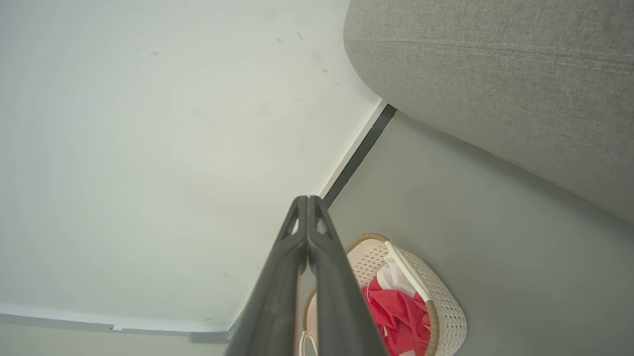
Prompt: how much deeper in the frame is pixel (459, 236) than pixel (518, 244)
Report lengths in mm. Tell me briefly.
Response: Behind pixel (518, 244), at a greater camera distance, sits pixel (459, 236), by 83 millimeters.

Prompt: Which one's nearer, pixel (191, 308) or pixel (448, 173)? Tell me briefly.
Response: Of pixel (448, 173) and pixel (191, 308), the one nearer the lens is pixel (448, 173).

Prompt: Is pixel (190, 201) nearer to the point the photo was taken from than pixel (136, 24)? Answer yes or no.
Response: No

